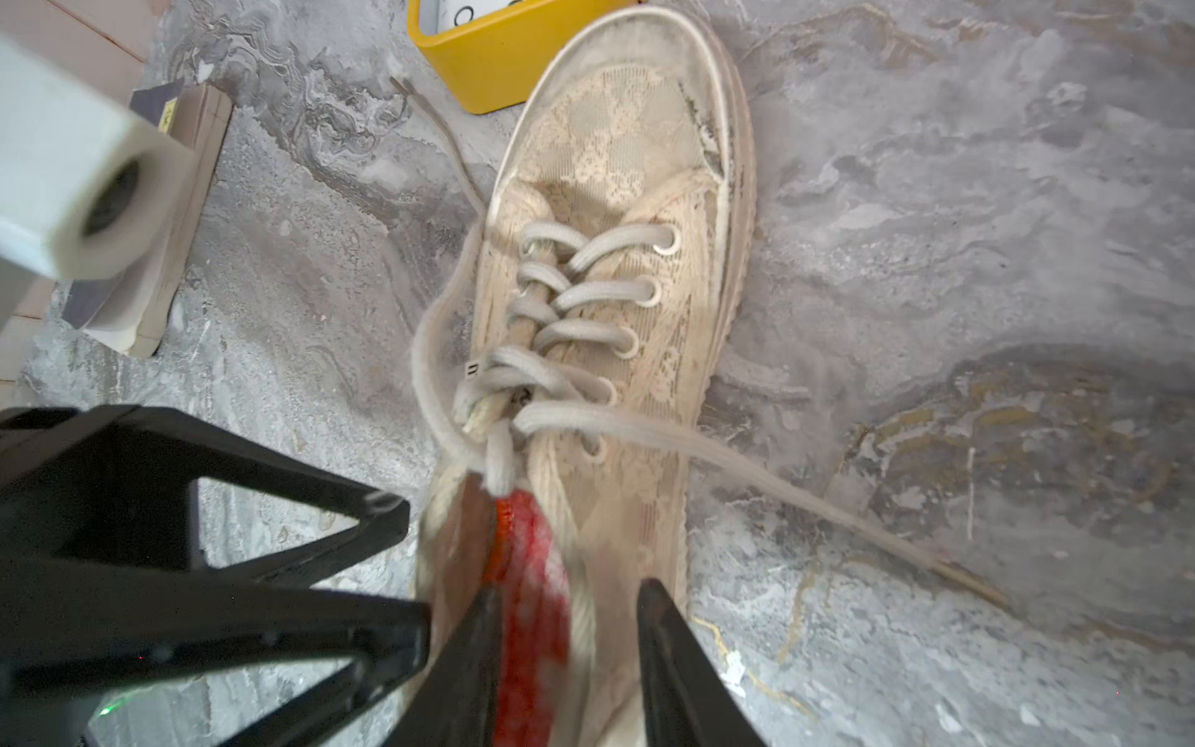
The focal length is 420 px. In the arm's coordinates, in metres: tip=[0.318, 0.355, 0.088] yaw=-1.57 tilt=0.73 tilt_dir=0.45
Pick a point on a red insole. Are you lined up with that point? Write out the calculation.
Red insole: at (526, 582)
Going straight down, the gripper lands at: (576, 606)
Offset right in the image ≈ -0.013 m
Offset up in the image ≈ 0.003 m
Image right, in the arm's axes = (cos(yaw), sin(yaw)) = (cos(-1.57), sin(-1.57)) = (0.001, -1.000)
Image up, in the arm's axes = (-sin(yaw), cos(yaw)) = (1.000, 0.001)
Move = offset right · image right + offset up · image up = -0.013 · (0.001, -1.000) + 0.003 · (1.000, 0.001) = (0.003, 0.013) m
New position = tip + move = (0.318, 0.355) + (0.003, 0.013) = (0.321, 0.368) m
Length of the move = √(0.003² + 0.013²) = 0.013 m
Lined up (within 0.02 m)? 0.013 < 0.02, so yes
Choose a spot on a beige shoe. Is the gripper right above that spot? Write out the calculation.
Beige shoe: at (615, 291)
Going straight down, the gripper lands at: (576, 606)
Offset right in the image ≈ 0.003 m
Offset up in the image ≈ 0.078 m
Image right, in the arm's axes = (cos(yaw), sin(yaw)) = (cos(-1.57), sin(-1.57)) = (0.001, -1.000)
Image up, in the arm's axes = (-sin(yaw), cos(yaw)) = (1.000, 0.001)
Move = offset right · image right + offset up · image up = 0.003 · (0.001, -1.000) + 0.078 · (1.000, 0.001) = (0.078, -0.003) m
New position = tip + move = (0.318, 0.355) + (0.078, -0.003) = (0.396, 0.352) m
Length of the move = √(0.078² + (-0.003)²) = 0.078 m
Lined up (within 0.02 m)? 0.078 ≥ 0.02, so no
